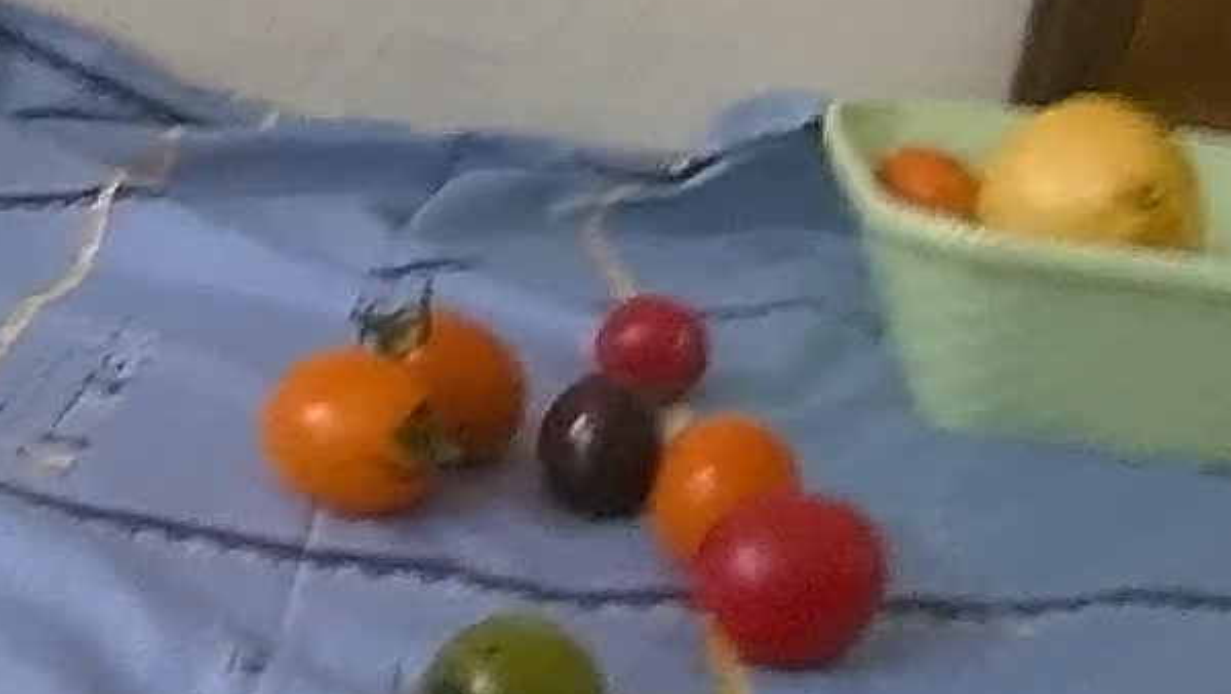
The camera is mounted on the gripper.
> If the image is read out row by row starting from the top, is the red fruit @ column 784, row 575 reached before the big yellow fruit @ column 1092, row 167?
no
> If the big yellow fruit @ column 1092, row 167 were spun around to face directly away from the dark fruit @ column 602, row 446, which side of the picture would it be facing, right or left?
right
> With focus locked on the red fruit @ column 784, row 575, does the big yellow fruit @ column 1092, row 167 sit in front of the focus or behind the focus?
behind the focus
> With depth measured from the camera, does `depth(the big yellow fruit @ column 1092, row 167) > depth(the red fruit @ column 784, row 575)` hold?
yes
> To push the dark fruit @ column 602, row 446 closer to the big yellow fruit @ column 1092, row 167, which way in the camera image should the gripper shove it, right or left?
right
